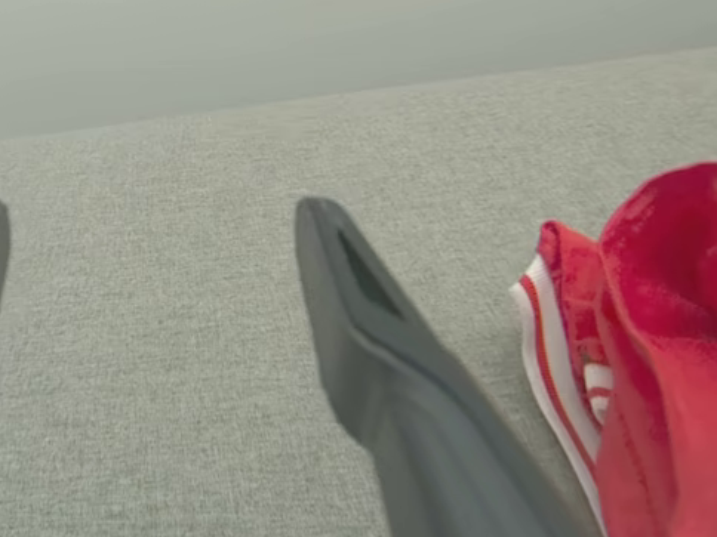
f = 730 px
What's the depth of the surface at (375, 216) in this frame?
36.4 cm
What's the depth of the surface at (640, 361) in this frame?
21.7 cm
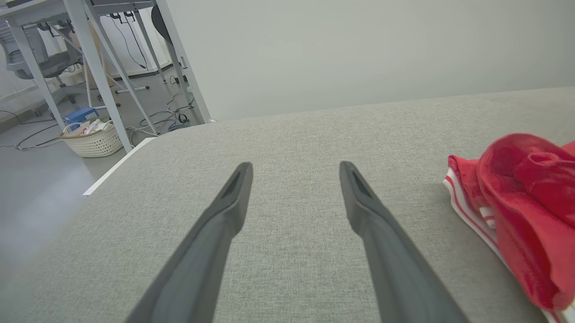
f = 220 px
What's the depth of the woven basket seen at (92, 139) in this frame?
120.3 cm
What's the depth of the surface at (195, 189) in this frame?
29.3 cm
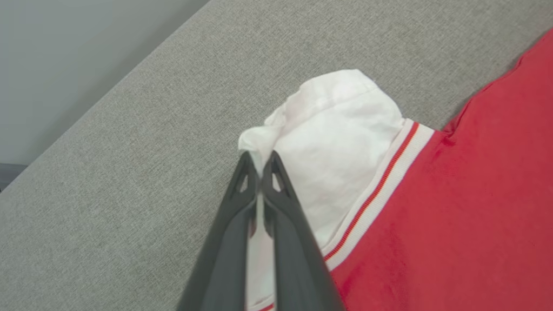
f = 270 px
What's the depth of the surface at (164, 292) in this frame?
18.1 cm
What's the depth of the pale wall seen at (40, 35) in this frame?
33.5 cm
